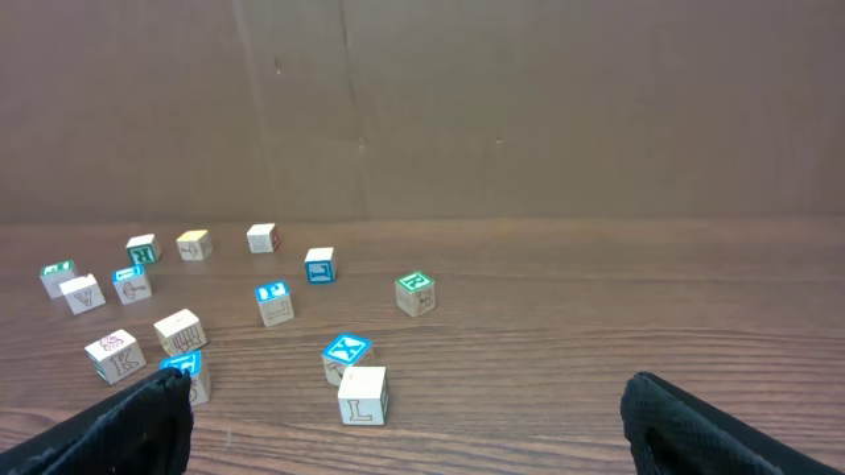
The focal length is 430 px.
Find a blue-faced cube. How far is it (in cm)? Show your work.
Location: (347, 351)
Endpoints: (324, 369), (370, 340)
Size in pixels = sqrt((370 - 324)^2 + (369 - 340)^2) = 54 px
Physical size: about 4.2 cm
Distance from the camera = focal length * physical size / size in pixels = 430 * 4.2 / 54 = 33.4 cm
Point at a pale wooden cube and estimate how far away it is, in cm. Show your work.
Location: (115, 355)
Endpoints: (107, 337), (126, 376)
Size in pixels = sqrt((126 - 107)^2 + (376 - 337)^2) = 43 px
Physical size: about 3.8 cm
Distance from the camera = focal length * physical size / size in pixels = 430 * 3.8 / 43 = 38.0 cm
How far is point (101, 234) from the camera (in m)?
0.674
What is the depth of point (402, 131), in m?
0.591
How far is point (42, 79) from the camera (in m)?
0.641
